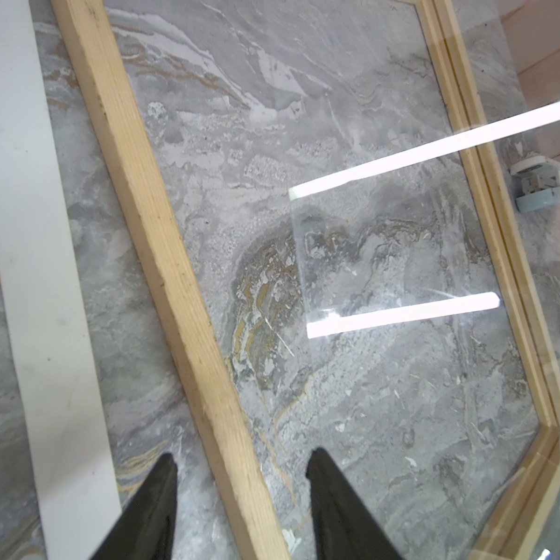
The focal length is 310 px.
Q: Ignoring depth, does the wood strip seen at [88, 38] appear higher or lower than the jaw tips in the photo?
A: The wood strip seen at [88, 38] is higher in the photo.
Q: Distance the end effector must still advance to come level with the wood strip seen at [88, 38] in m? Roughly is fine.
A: 0.09 meters in the pointing direction.
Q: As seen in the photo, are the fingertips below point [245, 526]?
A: No.
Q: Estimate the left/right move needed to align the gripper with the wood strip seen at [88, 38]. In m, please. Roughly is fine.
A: 0.06 meters to the left to line up with the wood strip seen at [88, 38].
